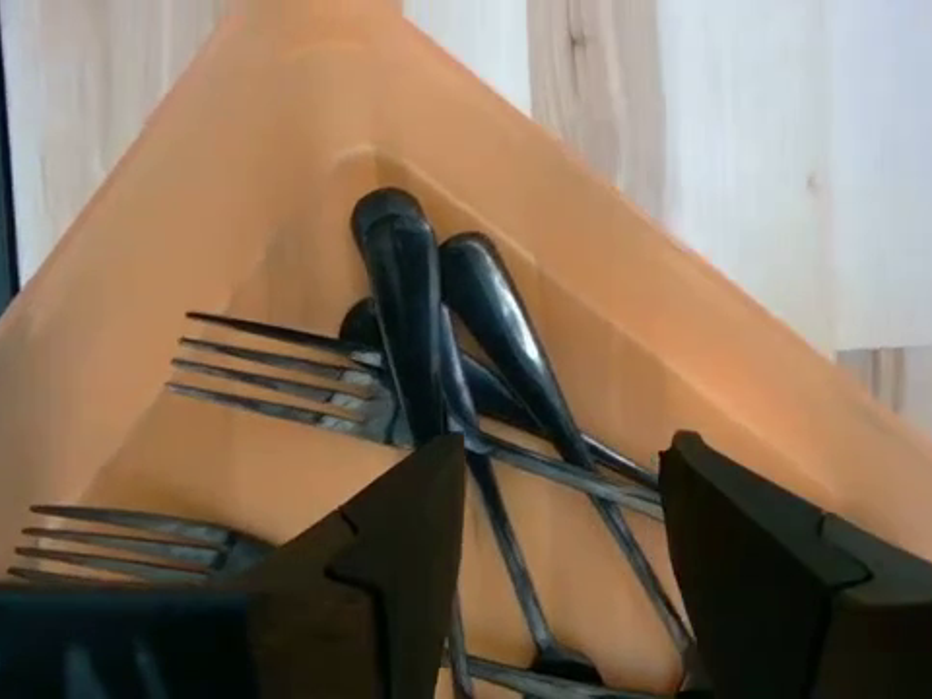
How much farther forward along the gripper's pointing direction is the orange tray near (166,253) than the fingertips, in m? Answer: 0.075 m
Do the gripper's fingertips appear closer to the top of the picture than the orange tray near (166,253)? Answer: No
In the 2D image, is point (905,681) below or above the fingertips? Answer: Below
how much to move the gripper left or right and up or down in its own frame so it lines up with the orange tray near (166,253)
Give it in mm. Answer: Left: 103 mm, then up: 21 mm
